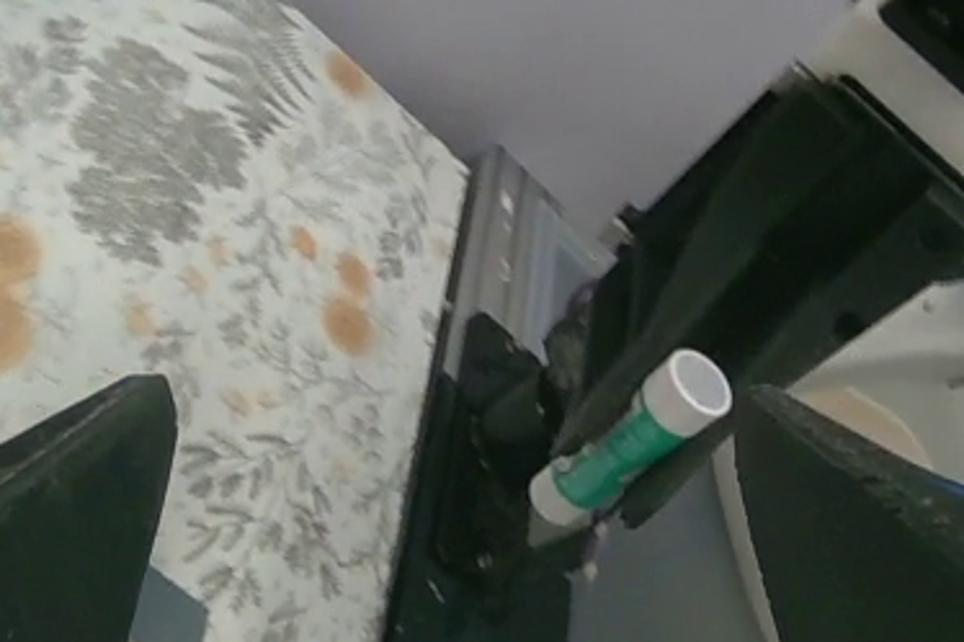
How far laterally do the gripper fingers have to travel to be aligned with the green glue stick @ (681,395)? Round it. Right: 6 cm.
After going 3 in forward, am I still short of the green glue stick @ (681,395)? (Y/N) N.
